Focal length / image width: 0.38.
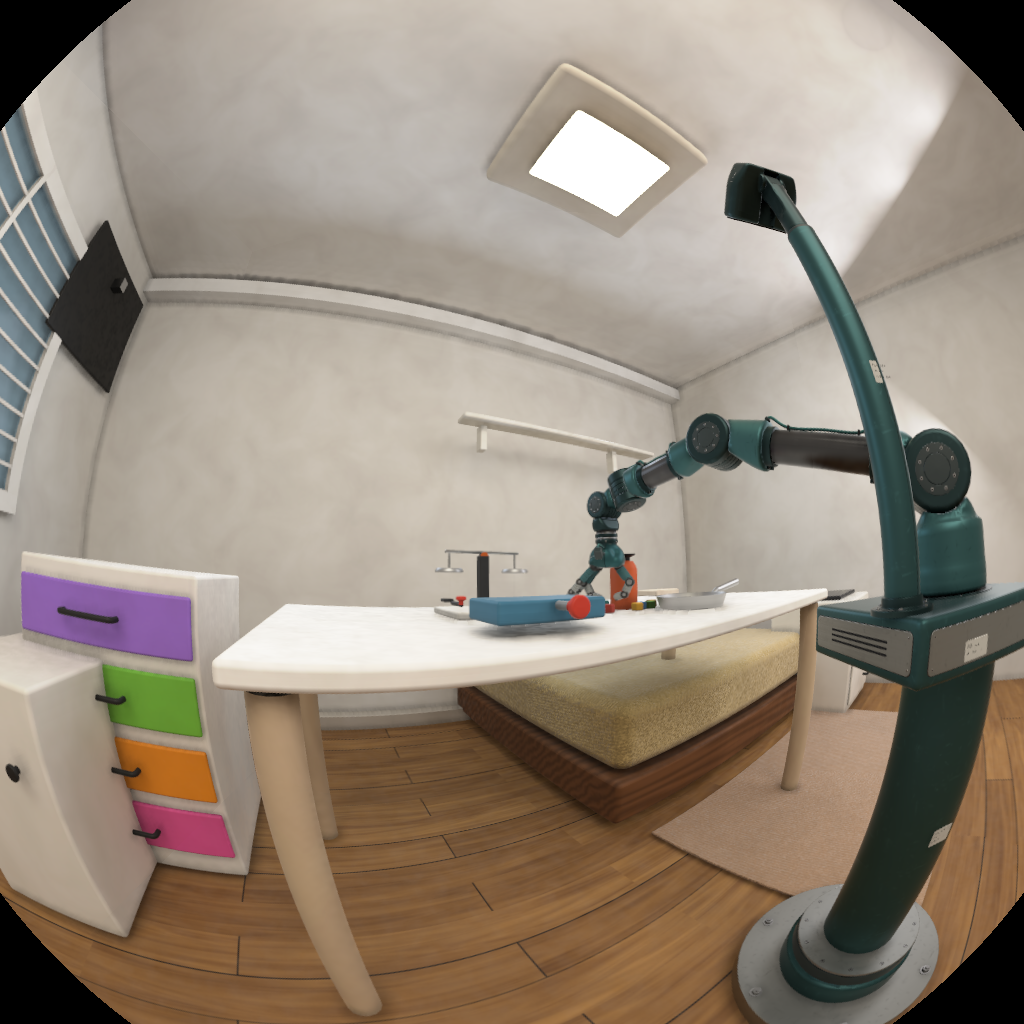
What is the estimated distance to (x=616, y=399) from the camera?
3188 mm

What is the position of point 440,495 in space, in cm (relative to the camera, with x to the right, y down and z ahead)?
(-43.7, -10.1, 232.2)

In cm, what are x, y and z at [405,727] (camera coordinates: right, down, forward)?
(-60.3, 122.0, 188.6)

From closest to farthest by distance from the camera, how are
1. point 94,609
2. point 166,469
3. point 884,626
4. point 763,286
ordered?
point 884,626 < point 94,609 < point 166,469 < point 763,286

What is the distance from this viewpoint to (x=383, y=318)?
226.4 cm

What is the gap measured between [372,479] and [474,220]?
158.4cm

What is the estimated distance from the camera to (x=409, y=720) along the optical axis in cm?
191.6

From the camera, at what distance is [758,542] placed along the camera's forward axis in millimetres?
2637

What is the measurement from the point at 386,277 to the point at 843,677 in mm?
3580

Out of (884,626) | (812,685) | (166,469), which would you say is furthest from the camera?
(166,469)

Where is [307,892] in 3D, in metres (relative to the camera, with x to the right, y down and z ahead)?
(-0.271, 0.504, 0.275)

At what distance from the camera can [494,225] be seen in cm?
168.8

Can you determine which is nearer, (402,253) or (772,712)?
(772,712)

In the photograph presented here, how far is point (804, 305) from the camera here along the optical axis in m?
1.965

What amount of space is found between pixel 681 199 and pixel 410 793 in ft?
9.850

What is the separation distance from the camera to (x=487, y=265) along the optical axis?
79.12 inches

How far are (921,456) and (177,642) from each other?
4.664 ft

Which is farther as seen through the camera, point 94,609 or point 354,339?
point 354,339

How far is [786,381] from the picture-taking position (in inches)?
94.81

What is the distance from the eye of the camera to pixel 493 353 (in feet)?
8.753

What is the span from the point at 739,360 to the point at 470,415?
2.496 meters

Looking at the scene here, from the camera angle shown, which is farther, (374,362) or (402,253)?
(374,362)

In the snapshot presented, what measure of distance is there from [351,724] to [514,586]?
132.5 cm
